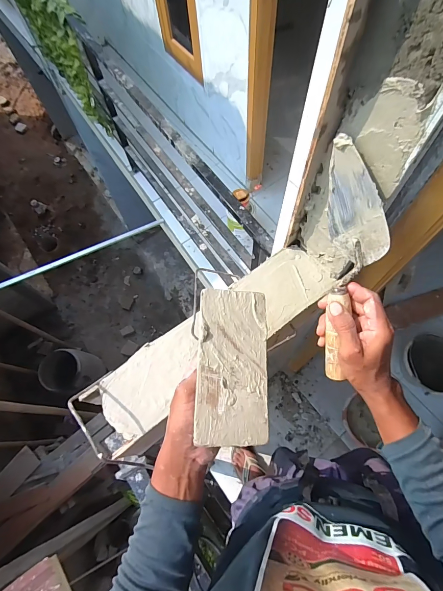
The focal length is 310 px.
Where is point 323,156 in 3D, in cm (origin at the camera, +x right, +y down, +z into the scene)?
(13.3, -18.2, 40.2)

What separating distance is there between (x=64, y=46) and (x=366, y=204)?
78.71 inches

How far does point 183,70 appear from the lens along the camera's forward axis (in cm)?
189.2

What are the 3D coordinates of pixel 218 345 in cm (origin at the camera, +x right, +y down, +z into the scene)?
(-0.3, 5.9, 36.2)

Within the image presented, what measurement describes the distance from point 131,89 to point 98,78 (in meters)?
0.539

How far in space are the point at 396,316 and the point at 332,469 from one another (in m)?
1.200

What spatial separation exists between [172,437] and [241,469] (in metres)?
1.127

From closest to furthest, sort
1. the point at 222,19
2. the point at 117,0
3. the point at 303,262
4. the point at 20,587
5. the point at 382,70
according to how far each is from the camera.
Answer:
1. the point at 382,70
2. the point at 303,262
3. the point at 20,587
4. the point at 222,19
5. the point at 117,0

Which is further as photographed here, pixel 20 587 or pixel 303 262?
pixel 20 587

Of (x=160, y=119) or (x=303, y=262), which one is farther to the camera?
(x=160, y=119)

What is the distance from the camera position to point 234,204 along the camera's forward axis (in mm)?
986

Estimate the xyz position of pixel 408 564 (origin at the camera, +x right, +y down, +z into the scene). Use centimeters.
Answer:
(19.4, 28.0, 32.0)

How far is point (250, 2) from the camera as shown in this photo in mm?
1174

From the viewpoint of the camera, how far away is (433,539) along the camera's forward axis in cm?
36.1

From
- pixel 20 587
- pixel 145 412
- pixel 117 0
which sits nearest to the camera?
pixel 145 412

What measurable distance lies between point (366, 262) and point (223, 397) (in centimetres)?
25.1

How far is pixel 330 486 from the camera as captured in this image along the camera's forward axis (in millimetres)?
496

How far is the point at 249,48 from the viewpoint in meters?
1.332

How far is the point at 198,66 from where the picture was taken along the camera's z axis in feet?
5.722

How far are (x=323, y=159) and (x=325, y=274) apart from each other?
0.212 metres

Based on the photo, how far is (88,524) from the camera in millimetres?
2046

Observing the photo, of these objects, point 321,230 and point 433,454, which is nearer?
point 433,454

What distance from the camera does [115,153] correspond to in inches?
88.85
